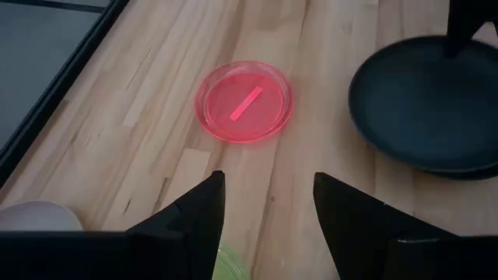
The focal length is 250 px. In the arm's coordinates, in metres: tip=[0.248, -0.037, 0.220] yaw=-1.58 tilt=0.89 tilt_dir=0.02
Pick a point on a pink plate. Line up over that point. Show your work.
Pink plate: pixel (243, 102)
Going straight down, the gripper lands at: (267, 255)
Offset right in the image ≈ -0.031 m
Offset up in the image ≈ 0.225 m
Image right, in the arm's axes = (cos(yaw), sin(yaw)) = (cos(-1.58), sin(-1.58)) = (-0.009, -1.000)
Image up, in the arm's axes = (-sin(yaw), cos(yaw)) = (1.000, -0.009)
Move = offset right × image right + offset up × image up = -0.031 × (-0.009, -1.000) + 0.225 × (1.000, -0.009) = (0.225, 0.029) m
New position = tip + move = (0.248, -0.037) + (0.225, 0.029) = (0.473, -0.008) m
Length of the move = √(0.225² + 0.029²) = 0.227 m
Already lined up (within 0.02 m)? 0.227 ≥ 0.02, so no
